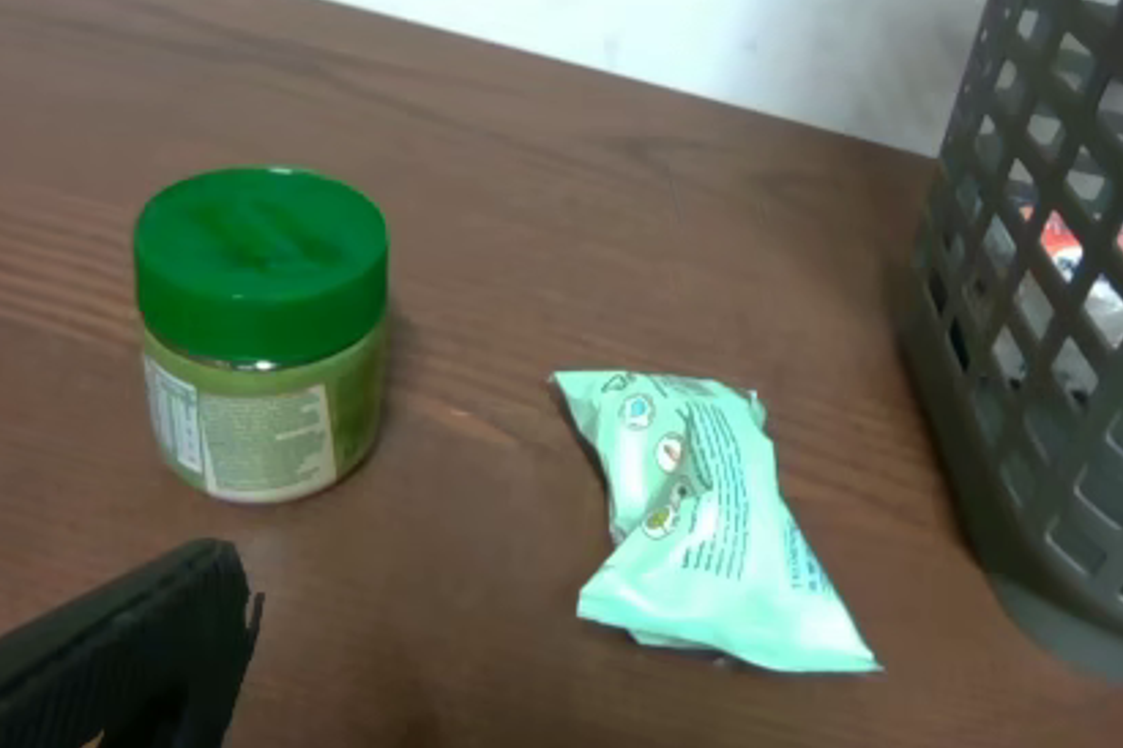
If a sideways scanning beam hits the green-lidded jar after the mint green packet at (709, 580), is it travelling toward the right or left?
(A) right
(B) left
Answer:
(B) left
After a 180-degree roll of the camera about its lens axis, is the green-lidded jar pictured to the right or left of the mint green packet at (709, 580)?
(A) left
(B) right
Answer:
(B) right
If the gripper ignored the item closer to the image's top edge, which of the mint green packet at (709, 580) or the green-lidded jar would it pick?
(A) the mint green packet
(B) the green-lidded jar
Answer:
(A) the mint green packet
